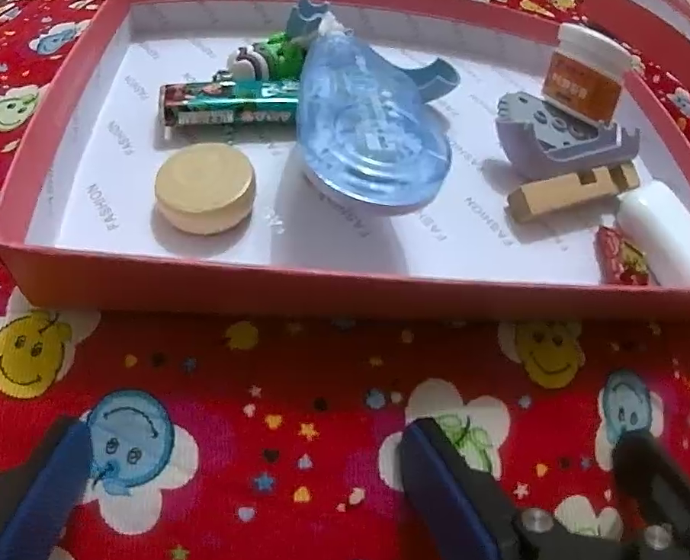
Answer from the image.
Tell me if the surface at [388, 296] is nearer to the camera than 0.2 metres.
Answer: yes
Depth to the surface at [192, 75], please. Reply in plain English.
Answer: Roughly 0.182 metres.
How far away from the viewer does the surface at [30, 276] sit? Reply in plain English.
Answer: Maybe 0.099 metres.
I want to know how far the surface at [360, 392] is from the camera. Reply in plain English.
Answer: I'd say 0.123 metres.
